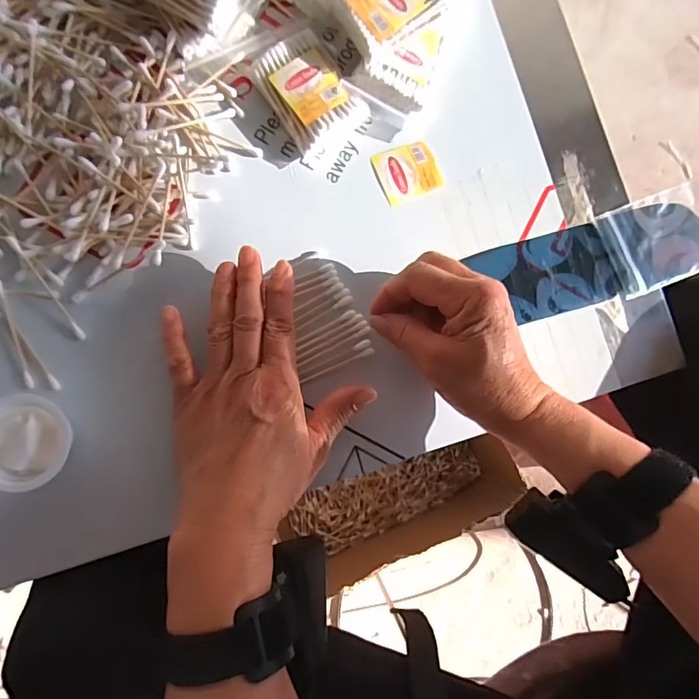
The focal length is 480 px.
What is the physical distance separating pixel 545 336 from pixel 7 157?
1.276 feet

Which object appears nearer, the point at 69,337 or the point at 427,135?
the point at 69,337

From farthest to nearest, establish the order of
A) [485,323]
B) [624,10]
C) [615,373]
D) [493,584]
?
[624,10] → [493,584] → [615,373] → [485,323]

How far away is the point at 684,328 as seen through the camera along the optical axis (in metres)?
0.362

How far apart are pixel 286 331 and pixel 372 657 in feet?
0.736

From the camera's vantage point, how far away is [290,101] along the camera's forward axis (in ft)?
1.072

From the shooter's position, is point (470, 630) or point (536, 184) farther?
point (470, 630)

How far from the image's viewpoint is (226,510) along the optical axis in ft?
0.829

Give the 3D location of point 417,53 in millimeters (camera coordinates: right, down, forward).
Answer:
(49, -211, 340)

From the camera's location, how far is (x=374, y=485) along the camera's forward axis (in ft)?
2.440

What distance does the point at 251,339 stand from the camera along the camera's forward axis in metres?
0.294

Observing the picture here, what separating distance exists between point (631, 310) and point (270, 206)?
10.97 inches

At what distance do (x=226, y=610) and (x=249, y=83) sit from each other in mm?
337

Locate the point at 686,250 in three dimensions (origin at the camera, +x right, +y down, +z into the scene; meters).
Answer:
(0.258, -0.076, 0.364)

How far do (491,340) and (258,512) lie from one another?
0.520 ft

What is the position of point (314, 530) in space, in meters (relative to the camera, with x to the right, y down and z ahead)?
(-0.054, 0.281, 0.738)

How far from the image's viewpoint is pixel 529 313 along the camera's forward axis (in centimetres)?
35.1

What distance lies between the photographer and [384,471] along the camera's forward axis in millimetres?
747

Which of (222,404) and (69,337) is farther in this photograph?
(69,337)

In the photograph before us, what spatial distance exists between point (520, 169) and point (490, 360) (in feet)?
0.597

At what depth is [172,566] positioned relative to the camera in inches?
9.85

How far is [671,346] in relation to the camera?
36.1 cm

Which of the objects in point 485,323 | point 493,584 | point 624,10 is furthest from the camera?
point 624,10
